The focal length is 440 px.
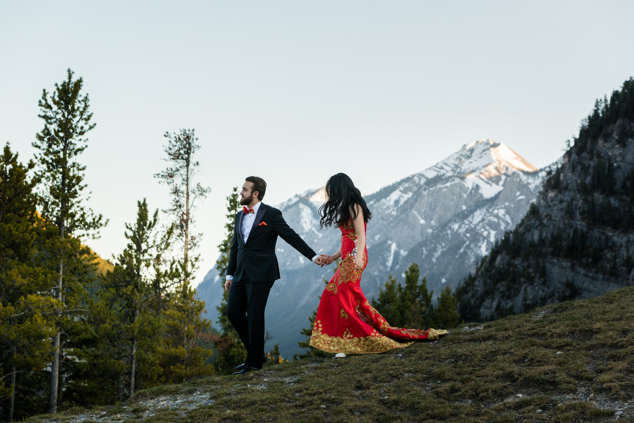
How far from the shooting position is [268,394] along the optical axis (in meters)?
5.58

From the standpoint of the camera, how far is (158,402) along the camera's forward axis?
19.7ft

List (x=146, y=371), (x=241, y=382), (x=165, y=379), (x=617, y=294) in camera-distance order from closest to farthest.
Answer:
(x=241, y=382)
(x=617, y=294)
(x=146, y=371)
(x=165, y=379)

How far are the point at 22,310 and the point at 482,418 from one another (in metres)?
16.1

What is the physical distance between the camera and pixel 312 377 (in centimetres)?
636

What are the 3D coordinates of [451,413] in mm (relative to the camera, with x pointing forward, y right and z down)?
(4398, 1332, 2002)

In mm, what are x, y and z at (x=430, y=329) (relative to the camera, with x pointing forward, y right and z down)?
(7742, 1977, 2063)

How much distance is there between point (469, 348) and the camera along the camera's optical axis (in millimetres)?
6512

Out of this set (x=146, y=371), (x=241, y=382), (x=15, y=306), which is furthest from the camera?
(x=146, y=371)

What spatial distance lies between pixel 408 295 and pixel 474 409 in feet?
115

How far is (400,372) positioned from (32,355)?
14775mm

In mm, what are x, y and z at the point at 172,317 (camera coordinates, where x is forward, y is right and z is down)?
(25031, -8182, 5970)

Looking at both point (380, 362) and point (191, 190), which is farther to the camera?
point (191, 190)

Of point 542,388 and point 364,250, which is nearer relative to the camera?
point 542,388

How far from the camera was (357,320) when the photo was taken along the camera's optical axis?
7.22 metres

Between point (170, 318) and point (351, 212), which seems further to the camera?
point (170, 318)

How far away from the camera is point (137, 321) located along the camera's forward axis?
72.0 feet

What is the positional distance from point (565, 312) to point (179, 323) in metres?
21.4

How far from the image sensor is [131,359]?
23.0 m

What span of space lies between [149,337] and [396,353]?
19018 mm

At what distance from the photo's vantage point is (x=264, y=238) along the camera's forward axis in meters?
6.86

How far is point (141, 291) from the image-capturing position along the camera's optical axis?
23.5 metres

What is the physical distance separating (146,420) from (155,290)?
20.0 metres
